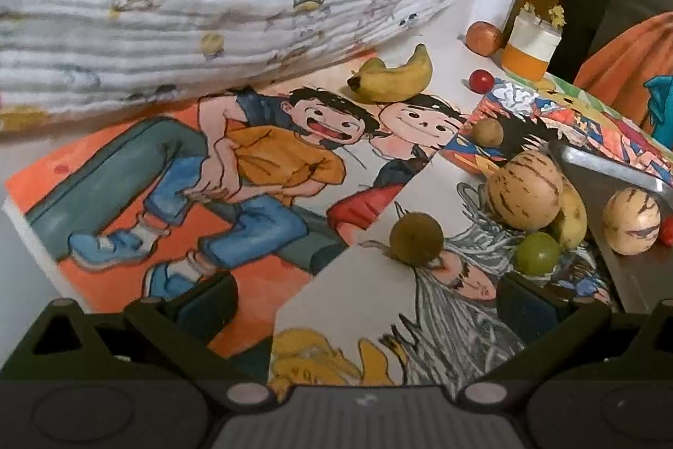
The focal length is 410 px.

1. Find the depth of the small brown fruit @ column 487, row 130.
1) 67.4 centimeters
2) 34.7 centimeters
2
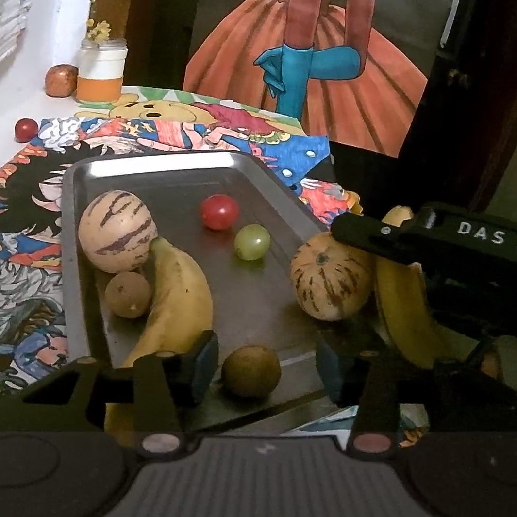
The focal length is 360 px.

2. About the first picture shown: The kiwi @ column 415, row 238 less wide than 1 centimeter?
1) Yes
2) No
2
